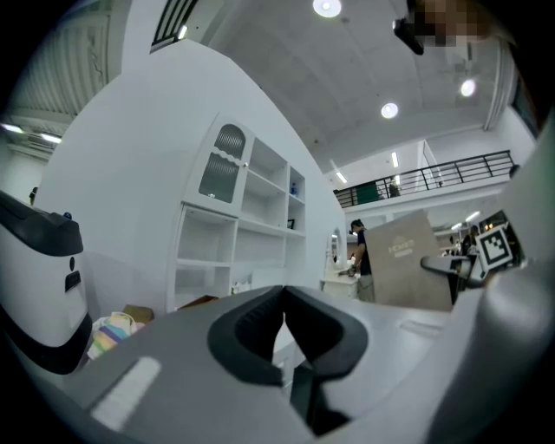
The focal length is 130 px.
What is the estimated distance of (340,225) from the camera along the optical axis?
2.602 m

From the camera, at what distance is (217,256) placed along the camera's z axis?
79.9cm

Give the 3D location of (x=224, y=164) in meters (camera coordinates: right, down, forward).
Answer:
(-0.319, -0.324, 0.673)

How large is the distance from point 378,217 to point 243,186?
4.665m

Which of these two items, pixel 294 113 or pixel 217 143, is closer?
pixel 217 143

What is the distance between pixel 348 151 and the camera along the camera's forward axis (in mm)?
4793

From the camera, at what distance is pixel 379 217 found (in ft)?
12.402

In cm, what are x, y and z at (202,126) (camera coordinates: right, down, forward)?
(-61.3, -75.0, 80.3)

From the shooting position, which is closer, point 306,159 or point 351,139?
point 306,159

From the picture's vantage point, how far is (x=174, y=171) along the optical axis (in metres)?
0.650

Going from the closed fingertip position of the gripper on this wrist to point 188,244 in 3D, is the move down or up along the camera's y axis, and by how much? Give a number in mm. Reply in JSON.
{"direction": "down", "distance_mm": 88}

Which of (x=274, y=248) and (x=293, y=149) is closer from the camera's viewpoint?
(x=274, y=248)

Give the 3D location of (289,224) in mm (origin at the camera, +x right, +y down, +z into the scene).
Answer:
(89, 29, 1324)

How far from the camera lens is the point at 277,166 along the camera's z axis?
1.195 metres

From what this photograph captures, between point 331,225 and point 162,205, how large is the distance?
230.6 centimetres

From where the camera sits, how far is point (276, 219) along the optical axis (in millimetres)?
1082

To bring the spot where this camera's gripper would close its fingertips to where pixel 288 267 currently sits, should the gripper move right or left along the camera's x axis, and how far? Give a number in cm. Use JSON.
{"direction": "right", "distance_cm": 7.1}

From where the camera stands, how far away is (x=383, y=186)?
3946mm

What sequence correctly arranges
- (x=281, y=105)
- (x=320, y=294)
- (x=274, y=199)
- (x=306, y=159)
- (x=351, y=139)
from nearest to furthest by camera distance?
(x=320, y=294) → (x=274, y=199) → (x=306, y=159) → (x=281, y=105) → (x=351, y=139)

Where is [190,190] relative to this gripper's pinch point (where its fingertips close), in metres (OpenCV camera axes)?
(-0.424, -0.197, 0.417)

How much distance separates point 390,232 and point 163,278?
3.231 ft

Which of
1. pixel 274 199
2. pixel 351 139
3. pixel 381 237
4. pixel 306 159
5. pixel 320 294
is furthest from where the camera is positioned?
pixel 351 139

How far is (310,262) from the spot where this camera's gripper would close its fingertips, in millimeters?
1547

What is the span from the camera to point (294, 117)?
4.088 metres

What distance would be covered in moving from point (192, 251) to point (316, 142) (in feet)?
20.106

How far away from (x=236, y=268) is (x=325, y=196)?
6.463ft

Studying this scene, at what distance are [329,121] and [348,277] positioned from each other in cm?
530.1
